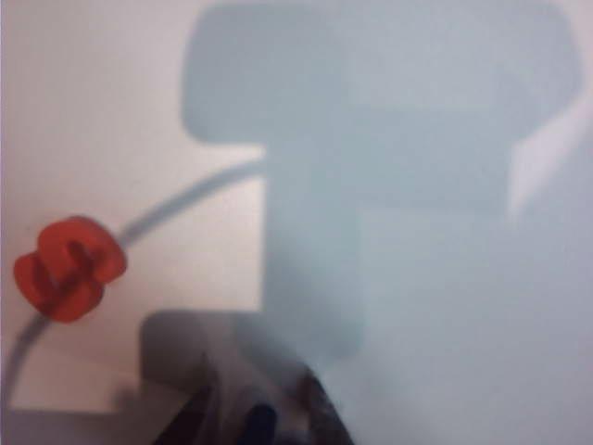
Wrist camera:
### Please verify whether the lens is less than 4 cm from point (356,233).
No

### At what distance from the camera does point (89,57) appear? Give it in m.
0.090 m

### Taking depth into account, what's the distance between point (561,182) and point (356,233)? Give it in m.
0.045 m

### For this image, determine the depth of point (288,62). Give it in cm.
8.8 cm

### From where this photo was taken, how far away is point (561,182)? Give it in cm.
9.0 cm

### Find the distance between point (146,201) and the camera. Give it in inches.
3.8 in

